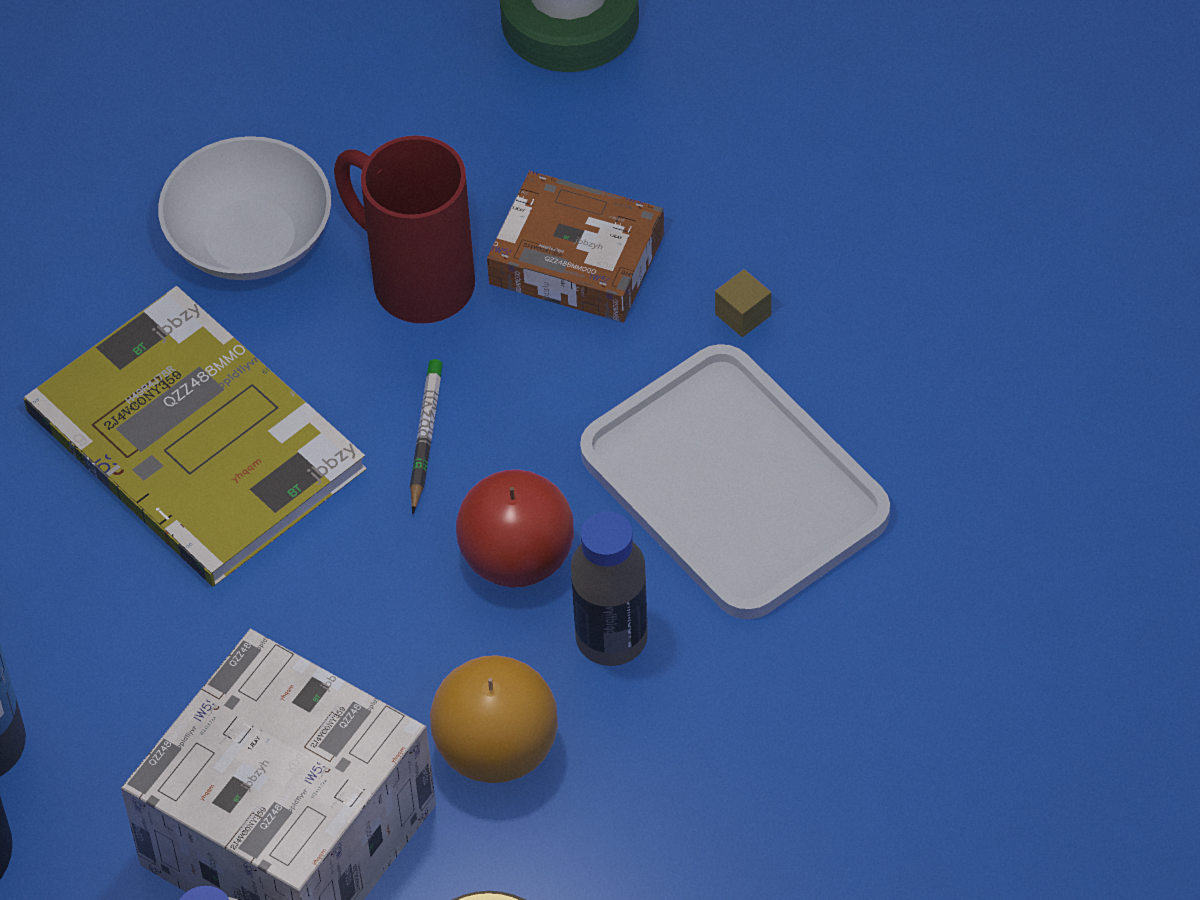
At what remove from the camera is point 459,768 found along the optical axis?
7.907 feet

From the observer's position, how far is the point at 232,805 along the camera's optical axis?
7.649 feet

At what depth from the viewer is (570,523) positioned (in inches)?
98.10

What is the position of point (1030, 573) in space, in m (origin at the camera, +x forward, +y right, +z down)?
(2.514, 0.262, 0.075)

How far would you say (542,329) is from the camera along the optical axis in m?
2.628

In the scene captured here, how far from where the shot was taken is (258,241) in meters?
2.669

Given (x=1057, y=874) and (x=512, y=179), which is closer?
(x=1057, y=874)

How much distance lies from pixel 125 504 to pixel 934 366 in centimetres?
51.4

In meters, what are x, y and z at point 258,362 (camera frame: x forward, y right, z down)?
(2.601, -0.215, -0.055)

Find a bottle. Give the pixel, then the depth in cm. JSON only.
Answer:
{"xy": [609, 591], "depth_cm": 241.9}

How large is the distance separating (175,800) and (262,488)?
0.276 metres

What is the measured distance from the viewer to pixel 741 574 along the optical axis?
2516 millimetres

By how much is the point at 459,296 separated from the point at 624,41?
0.235 meters

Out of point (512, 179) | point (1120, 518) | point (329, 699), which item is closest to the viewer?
point (329, 699)

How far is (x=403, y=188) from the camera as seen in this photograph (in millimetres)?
2616

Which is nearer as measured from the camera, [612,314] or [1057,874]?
[1057,874]

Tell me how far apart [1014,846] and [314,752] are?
1.353ft

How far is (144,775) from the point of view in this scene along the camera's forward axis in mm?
2344

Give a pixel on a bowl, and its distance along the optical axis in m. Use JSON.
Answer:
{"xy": [245, 207], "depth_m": 2.685}
